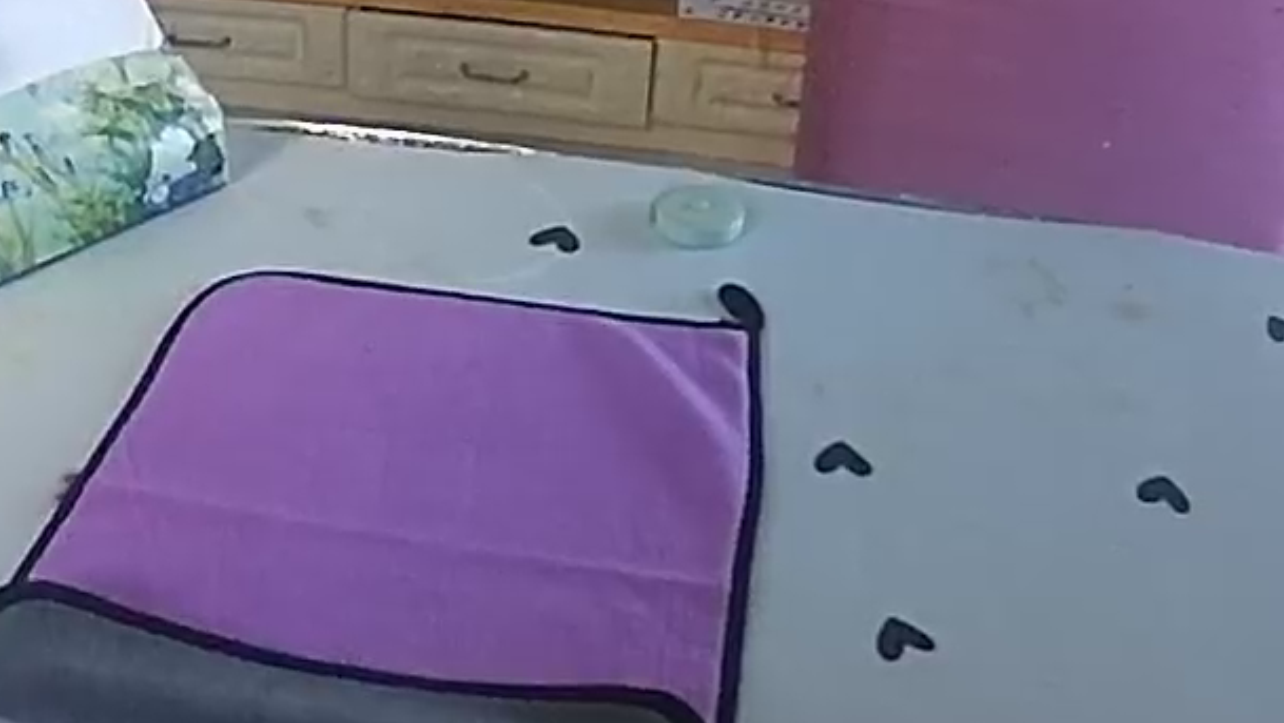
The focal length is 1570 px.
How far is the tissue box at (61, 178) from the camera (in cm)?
85.4
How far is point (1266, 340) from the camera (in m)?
0.798
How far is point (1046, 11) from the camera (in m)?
1.922
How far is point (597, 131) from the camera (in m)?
2.441
